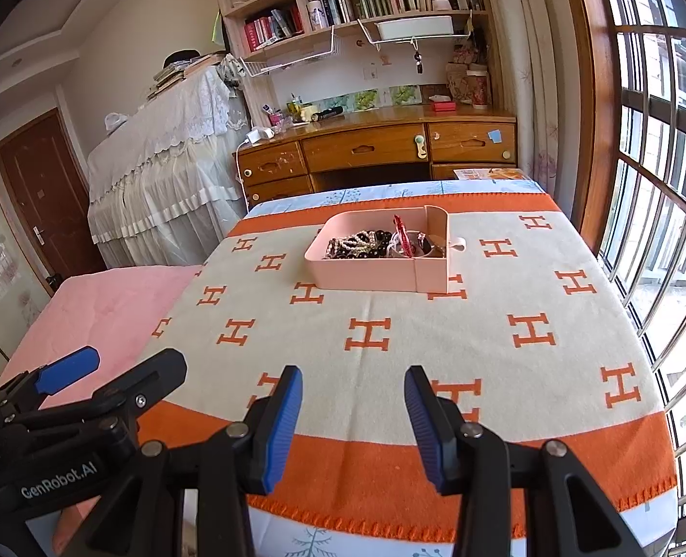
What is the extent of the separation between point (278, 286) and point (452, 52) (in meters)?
1.457

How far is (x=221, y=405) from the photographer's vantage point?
10.81 inches

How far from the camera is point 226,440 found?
0.227ft

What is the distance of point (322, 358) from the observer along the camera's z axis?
0.297 m

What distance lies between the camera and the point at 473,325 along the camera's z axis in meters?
0.282

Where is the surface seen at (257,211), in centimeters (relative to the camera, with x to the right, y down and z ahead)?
(-20.8, -16.4, 68.6)

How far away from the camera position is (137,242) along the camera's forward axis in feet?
5.067

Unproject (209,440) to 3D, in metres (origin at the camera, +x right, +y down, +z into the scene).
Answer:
(-0.038, 0.045, 0.068)

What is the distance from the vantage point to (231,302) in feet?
1.358

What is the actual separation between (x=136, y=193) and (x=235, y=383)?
164.1cm

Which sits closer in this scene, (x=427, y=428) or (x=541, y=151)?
(x=427, y=428)

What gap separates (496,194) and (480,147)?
580mm

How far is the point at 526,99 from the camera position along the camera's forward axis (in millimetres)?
735

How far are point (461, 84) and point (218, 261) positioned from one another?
129.4 centimetres

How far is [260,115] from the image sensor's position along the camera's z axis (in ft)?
4.432

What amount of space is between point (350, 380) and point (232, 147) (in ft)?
4.603

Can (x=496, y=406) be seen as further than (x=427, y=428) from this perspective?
Yes

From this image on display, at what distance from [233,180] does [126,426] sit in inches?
57.64

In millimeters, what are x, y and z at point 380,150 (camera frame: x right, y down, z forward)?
(138, -489, 1053)

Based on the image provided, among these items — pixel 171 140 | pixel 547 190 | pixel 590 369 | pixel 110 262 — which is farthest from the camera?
pixel 110 262

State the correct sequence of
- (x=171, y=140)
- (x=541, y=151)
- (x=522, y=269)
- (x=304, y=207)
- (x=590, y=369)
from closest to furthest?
1. (x=590, y=369)
2. (x=522, y=269)
3. (x=304, y=207)
4. (x=541, y=151)
5. (x=171, y=140)

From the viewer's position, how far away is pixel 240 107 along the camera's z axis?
50.54 inches

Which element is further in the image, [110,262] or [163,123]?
[110,262]
